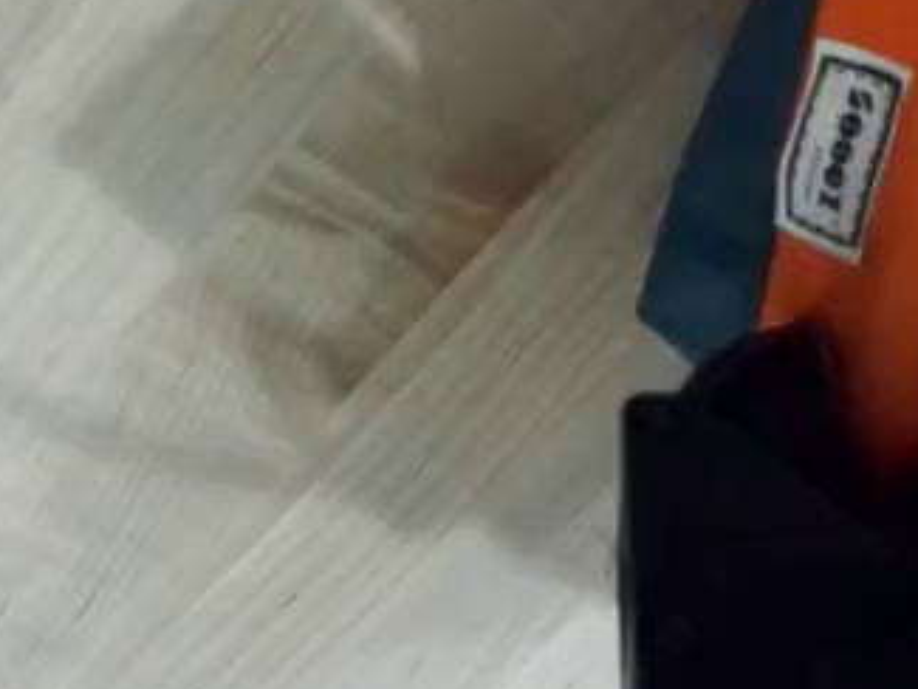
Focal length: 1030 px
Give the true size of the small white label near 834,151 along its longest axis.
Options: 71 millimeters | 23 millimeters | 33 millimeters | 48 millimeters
33 millimeters
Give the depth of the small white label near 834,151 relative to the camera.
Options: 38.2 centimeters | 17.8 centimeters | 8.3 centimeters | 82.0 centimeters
17.8 centimeters
